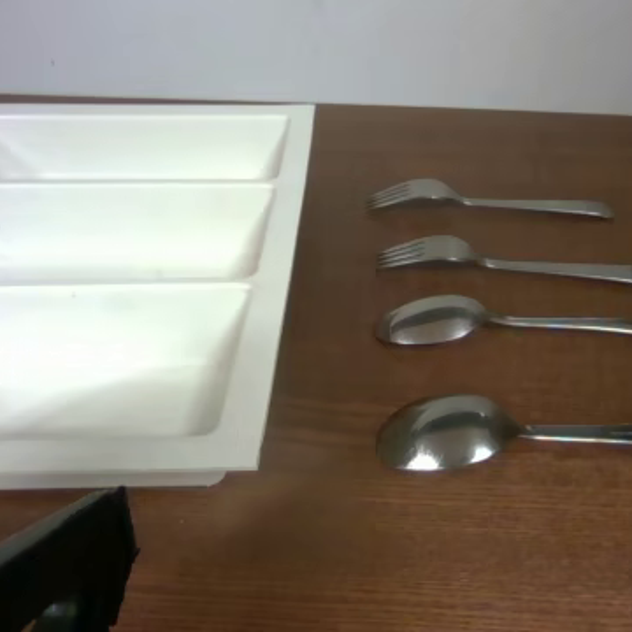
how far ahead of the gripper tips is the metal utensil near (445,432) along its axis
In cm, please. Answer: 15.5
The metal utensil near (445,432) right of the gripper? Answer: Yes.
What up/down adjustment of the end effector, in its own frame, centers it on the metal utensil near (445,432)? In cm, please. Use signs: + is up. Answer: -9.5
